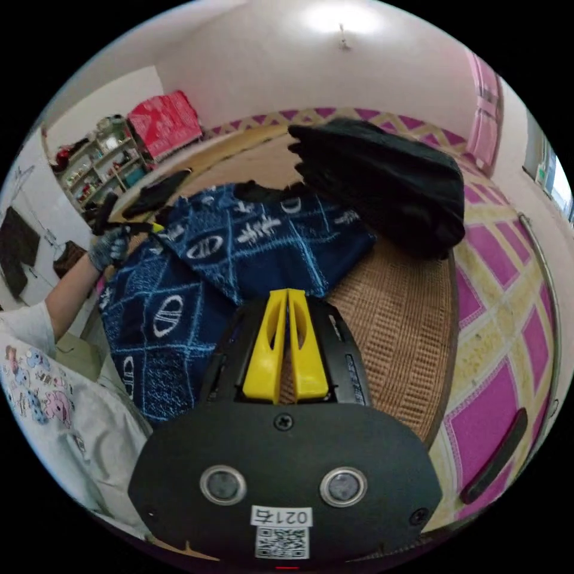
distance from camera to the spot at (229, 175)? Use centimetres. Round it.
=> 52 cm.
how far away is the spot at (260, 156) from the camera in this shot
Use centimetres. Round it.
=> 59 cm.
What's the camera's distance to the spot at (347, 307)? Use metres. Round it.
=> 0.22 m.
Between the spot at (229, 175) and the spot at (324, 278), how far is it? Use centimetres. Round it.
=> 58 cm.
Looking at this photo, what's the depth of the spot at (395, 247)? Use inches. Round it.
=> 10 in.
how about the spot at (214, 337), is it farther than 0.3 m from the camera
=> No.
